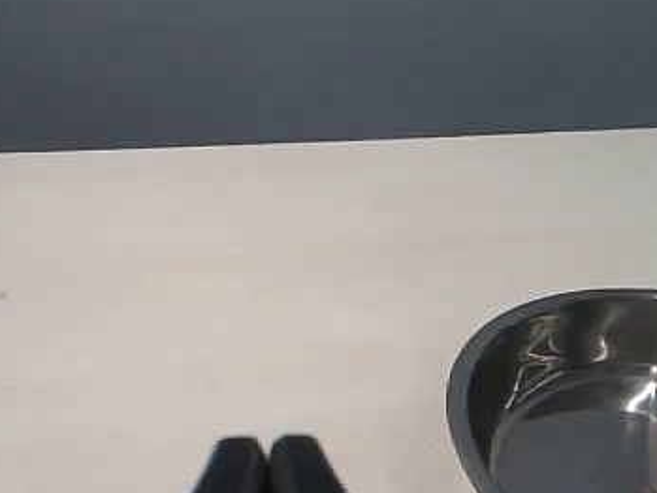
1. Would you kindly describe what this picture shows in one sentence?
A shiny bowl sits at the right on a pale surface, with a dark grey area behind it and two dark gripper tips at the bottom edge.
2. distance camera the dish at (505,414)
Roughly 425 mm.
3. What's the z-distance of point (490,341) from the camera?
It's 416 mm away.
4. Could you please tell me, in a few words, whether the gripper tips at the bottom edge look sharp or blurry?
Somewhat blurry
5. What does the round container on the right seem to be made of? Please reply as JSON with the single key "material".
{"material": "metal"}
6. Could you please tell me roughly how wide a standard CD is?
A standard CD is about 12 centimetres across.
